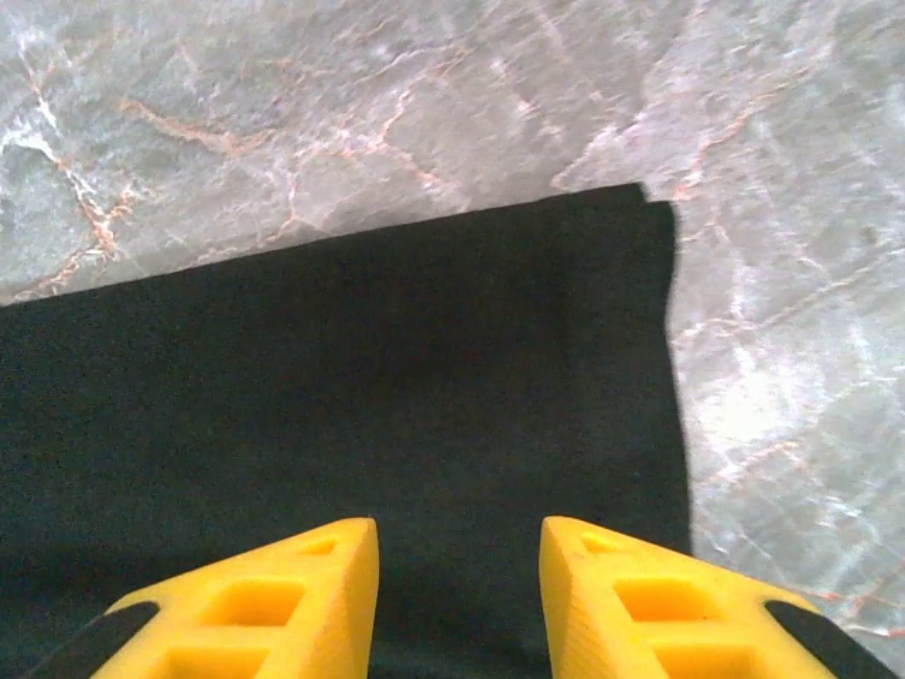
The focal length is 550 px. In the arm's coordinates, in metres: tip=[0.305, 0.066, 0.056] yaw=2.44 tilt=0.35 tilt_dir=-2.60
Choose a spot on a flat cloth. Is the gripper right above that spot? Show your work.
Flat cloth: pixel (354, 382)
Going straight down, the gripper lands at: (439, 458)
Offset right in the picture ~ -0.020 m
Offset up in the picture ~ 0.020 m
Picture right, in the arm's axes = (cos(yaw), sin(yaw)) = (cos(2.44), sin(2.44)) = (-0.764, 0.645)
Picture up, in the arm's axes = (-sin(yaw), cos(yaw)) = (-0.645, -0.764)
Move = offset right * picture right + offset up * picture up = -0.020 * (-0.764, 0.645) + 0.020 * (-0.645, -0.764) = (0.002, -0.028) m
New position = tip + move = (0.305, 0.066) + (0.002, -0.028) = (0.307, 0.038) m
Length of the move = sqrt(0.002**2 + (-0.028)**2) = 0.028 m
Lined up (within 0.02 m)? 0.028 >= 0.02, so no
